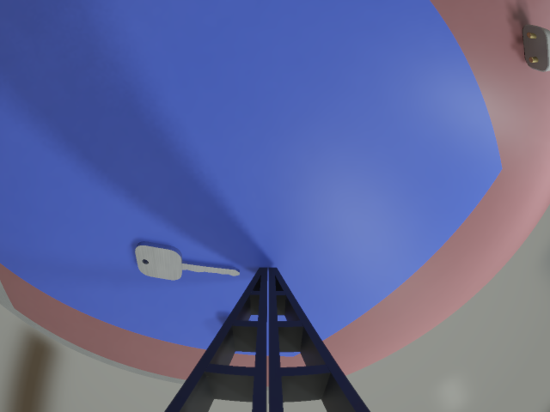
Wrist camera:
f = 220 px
Q: Determine if the end effector, advanced 0.9 in along its pointing direction, would still be short of point 197,353. Yes or no?
A: Yes
Q: How far would the fingers have to move in a straight line to touch the key at 171,262?
A: 2.1 in
Q: With depth held fixed, what translation aligns the gripper with point 197,353?
A: Left: 3.2 in, then down: 5.5 in
Q: In the hand cam, gripper up or down to aim squarely at point 184,363?
A: Down
Q: How far do I need to slide sideways to line up with point 184,363?
A: Left: 4.5 in
Q: Fingertips to point 133,322: how far?
A: 5.4 in
Q: Range to point 184,363?
A: 8.7 in
